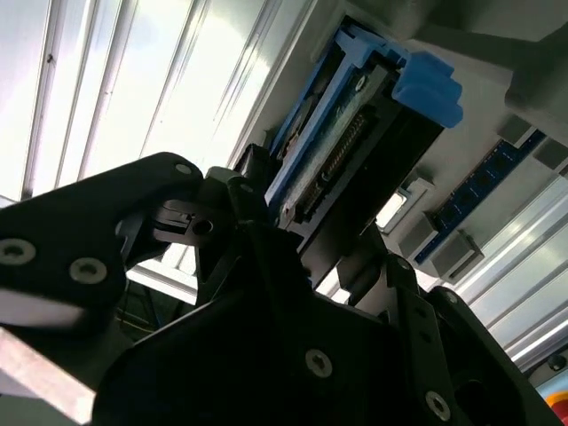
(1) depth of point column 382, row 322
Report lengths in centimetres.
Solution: about 9.0 cm
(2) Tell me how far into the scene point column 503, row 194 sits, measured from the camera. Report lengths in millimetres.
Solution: about 266 mm
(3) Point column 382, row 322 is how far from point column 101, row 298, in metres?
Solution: about 0.066 m
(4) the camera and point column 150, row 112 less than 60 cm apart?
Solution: yes
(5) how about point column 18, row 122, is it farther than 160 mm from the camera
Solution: yes
